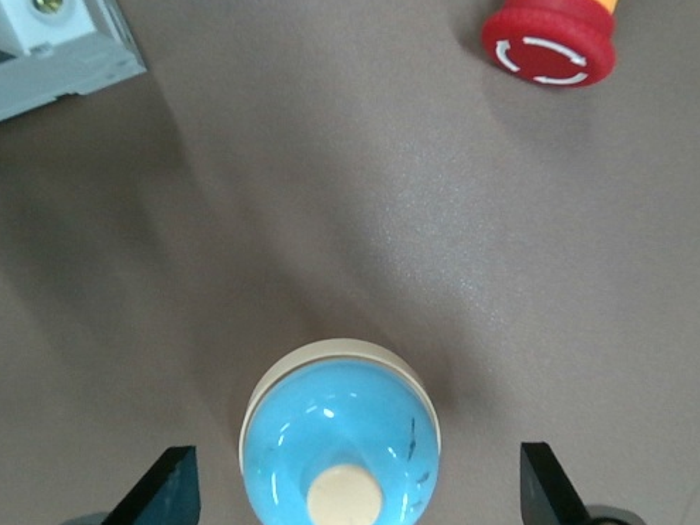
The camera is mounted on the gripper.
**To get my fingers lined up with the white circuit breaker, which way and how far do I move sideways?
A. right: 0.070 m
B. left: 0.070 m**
B

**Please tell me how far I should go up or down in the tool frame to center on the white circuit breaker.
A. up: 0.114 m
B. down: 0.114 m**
A

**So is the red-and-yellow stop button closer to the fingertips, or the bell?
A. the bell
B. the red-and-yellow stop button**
A

